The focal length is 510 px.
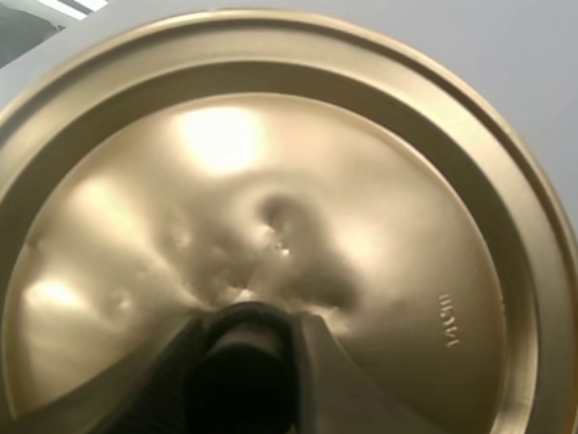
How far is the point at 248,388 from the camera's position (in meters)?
0.112

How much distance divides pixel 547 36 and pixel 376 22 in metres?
0.141

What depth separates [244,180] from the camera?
160 mm

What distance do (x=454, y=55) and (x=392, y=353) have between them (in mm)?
340

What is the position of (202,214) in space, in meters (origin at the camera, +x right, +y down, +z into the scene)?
(-0.027, -0.001, 0.159)

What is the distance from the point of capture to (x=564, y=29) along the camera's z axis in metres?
0.409

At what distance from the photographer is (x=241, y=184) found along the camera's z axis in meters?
0.160

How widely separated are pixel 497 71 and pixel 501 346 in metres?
0.324

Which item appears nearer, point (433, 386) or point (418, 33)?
point (433, 386)

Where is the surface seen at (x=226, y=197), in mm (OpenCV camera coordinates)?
(-19, -6, 159)

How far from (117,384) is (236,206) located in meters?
0.079

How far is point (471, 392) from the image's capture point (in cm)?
15.7

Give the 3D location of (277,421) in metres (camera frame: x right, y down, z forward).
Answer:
(-0.003, 0.045, 0.112)

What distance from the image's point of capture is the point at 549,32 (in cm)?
41.1

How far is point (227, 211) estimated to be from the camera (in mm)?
159

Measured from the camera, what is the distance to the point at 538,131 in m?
0.406

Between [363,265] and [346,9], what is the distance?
34.0cm

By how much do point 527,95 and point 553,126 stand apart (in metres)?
0.033

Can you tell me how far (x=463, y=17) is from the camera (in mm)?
424
